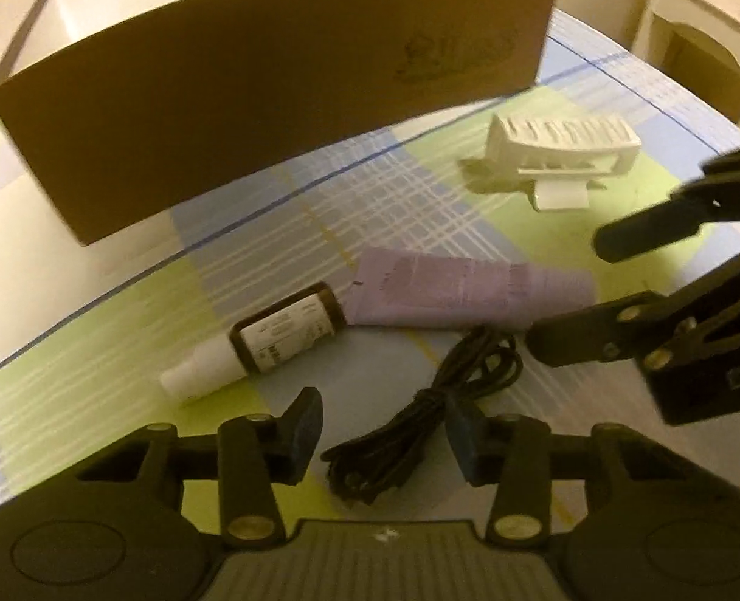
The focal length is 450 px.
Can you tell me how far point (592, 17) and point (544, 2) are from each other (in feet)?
3.62

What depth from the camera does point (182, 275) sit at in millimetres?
224

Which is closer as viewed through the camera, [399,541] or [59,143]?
[399,541]

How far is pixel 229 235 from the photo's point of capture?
23.8cm

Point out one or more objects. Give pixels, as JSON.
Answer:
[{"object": "cable", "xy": [428, 406]}]

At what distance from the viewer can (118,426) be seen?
0.18 meters

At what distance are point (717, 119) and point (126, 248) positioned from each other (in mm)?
484

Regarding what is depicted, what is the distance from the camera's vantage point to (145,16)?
151 millimetres

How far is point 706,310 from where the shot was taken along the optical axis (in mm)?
92

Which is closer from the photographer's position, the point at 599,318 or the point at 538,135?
the point at 599,318

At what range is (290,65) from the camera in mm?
210

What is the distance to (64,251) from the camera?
0.771ft

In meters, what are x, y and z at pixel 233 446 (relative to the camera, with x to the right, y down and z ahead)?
(-0.029, 0.030, 0.088)

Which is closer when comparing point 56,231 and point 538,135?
point 538,135

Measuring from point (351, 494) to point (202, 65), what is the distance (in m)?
0.20

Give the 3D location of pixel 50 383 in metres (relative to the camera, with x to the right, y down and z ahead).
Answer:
(-0.166, 0.044, 0.191)

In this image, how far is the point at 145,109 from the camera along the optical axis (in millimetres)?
190

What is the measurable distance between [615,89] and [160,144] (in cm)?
34.9
